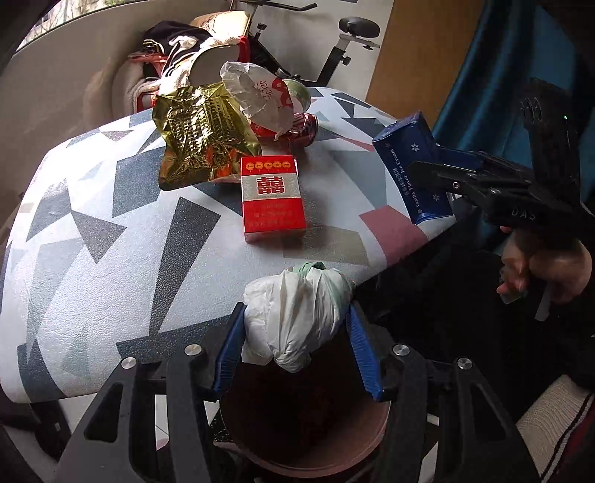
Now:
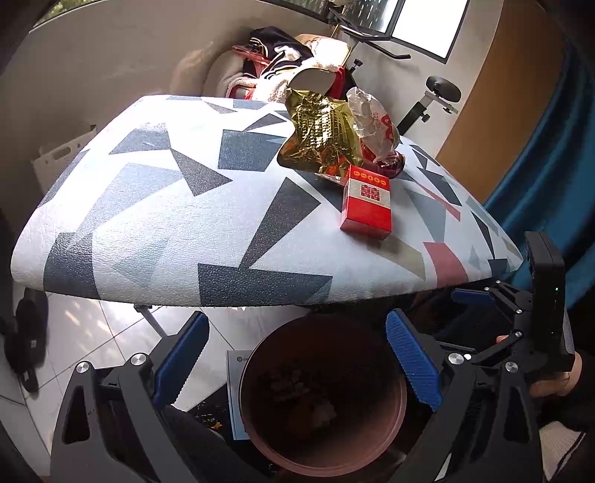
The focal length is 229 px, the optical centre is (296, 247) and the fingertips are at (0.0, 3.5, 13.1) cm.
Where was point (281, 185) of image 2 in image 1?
[175, 211]
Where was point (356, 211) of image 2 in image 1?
[256, 218]
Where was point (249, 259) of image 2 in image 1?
[156, 322]
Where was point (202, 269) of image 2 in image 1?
[121, 348]
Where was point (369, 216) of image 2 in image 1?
[273, 217]
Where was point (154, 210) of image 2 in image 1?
[69, 296]
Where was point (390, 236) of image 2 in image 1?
[310, 229]
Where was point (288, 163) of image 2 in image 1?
[173, 184]
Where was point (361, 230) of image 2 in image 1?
[270, 236]
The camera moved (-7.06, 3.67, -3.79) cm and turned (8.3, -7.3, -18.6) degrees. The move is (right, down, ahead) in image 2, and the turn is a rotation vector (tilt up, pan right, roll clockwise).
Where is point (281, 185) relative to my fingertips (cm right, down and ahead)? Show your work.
Same point in image 1: (175, 211)
Lens distortion: too large to triangulate
Estimated depth ≈ 28.3 cm
Right of the camera = (x - centre x) × depth / focal length = (281 - 296) × 28.3 / 229 = -1.9 cm
Down from the camera = (y - centre y) × depth / focal length = (185 - 247) × 28.3 / 229 = -7.7 cm
Offset = (right, down, depth) - fingertips = (-1.9, -7.7, 28.3) - (0.0, 3.5, 13.1) = (-1.9, -11.2, 15.2) cm
Would closing now pinch that exact spot? no
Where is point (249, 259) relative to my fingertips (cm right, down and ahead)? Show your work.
Same point in image 1: (156, 322)
Lens distortion: too large to triangulate
Estimated depth ≈ 19.9 cm
Right of the camera = (x - centre x) × depth / focal length = (249 - 296) × 19.9 / 229 = -4.1 cm
Down from the camera = (y - centre y) × depth / focal length = (259 - 247) × 19.9 / 229 = 1.0 cm
Offset = (right, down, depth) - fingertips = (-4.1, 1.0, 19.9) - (0.0, 3.5, 13.1) = (-4.1, -2.5, 6.8) cm
Would closing now pinch that exact spot? no
